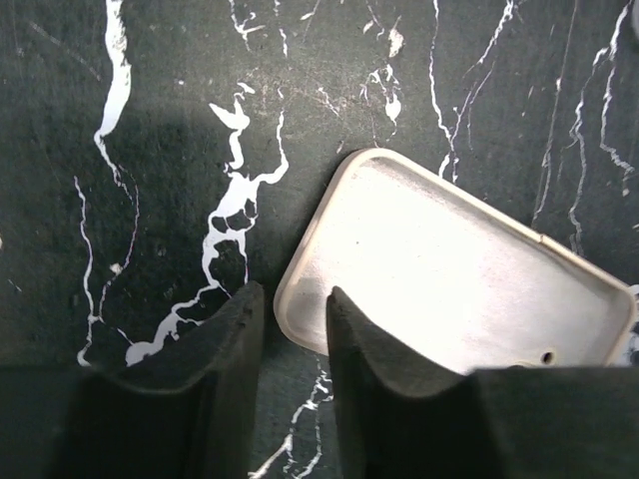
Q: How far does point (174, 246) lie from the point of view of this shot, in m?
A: The camera is 0.147 m from point (174, 246).
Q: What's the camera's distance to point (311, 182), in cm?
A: Around 15.4 cm.
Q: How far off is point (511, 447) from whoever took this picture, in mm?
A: Estimated at 31 mm.
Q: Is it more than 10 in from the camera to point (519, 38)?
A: Nope
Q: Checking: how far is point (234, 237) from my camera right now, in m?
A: It's 0.151 m away.
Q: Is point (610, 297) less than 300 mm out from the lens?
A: Yep
